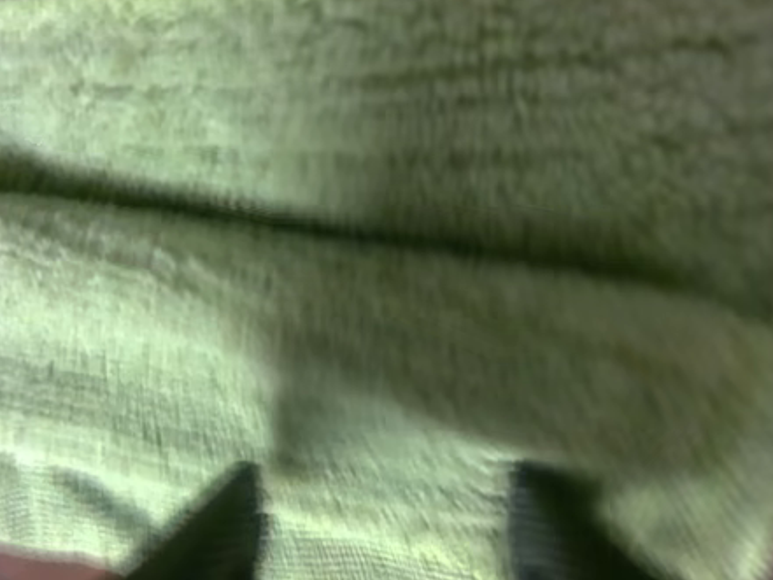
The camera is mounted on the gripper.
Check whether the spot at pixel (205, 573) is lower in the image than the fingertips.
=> yes
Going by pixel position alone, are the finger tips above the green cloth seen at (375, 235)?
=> no
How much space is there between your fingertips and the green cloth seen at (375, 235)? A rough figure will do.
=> roughly 2 inches
